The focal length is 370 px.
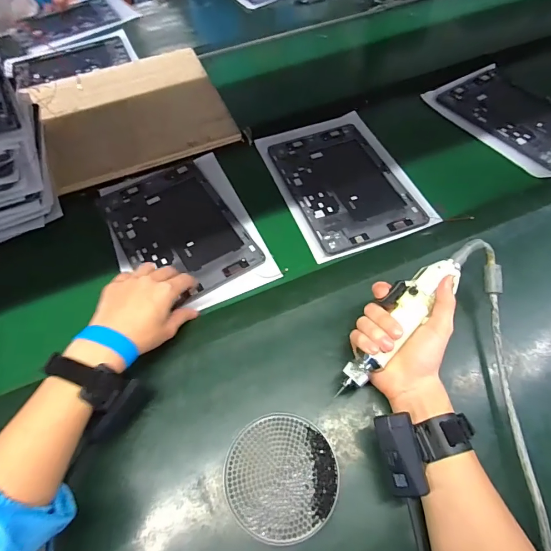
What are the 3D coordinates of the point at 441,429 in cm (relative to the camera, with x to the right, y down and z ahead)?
(15.9, 14.7, 34.9)

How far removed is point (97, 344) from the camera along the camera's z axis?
358mm

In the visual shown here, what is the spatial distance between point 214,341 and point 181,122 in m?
0.460

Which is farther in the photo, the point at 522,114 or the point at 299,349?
the point at 522,114

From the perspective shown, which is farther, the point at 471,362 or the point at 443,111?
the point at 443,111

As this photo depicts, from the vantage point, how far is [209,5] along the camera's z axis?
1.061 metres

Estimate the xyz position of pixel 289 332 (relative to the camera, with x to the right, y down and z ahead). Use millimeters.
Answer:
(16, 69, 441)

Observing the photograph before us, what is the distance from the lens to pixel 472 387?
0.429 m

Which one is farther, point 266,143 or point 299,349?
point 266,143

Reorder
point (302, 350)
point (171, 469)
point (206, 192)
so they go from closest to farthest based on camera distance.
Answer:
point (171, 469)
point (302, 350)
point (206, 192)

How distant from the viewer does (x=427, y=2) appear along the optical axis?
3.003ft

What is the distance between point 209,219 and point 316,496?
39.1cm

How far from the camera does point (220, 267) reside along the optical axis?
516mm

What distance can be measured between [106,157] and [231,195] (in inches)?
10.57

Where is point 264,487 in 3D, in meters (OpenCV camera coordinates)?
(-0.011, 0.214, 0.370)

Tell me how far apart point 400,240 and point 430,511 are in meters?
0.327

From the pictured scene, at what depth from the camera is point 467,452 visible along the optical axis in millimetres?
349

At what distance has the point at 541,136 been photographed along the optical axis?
0.617 metres

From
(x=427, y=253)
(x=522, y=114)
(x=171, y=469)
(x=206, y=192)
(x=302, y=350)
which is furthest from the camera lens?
(x=522, y=114)

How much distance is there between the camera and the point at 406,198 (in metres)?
0.567

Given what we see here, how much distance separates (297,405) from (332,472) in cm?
7.6

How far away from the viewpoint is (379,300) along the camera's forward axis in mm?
403

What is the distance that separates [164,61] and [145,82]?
75 millimetres
